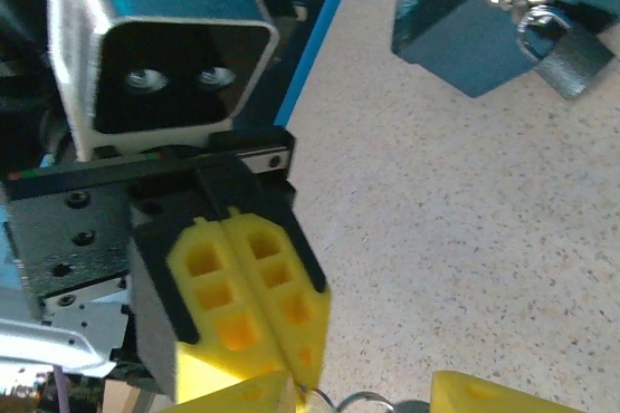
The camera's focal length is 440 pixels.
Q: Depth of the grey padlock from the viewer in centimetres? Leave out the unit.
A: 23.1
Q: Actual length of the grey padlock, please. Answer in centimetres. Leave out the unit.
A: 5.0
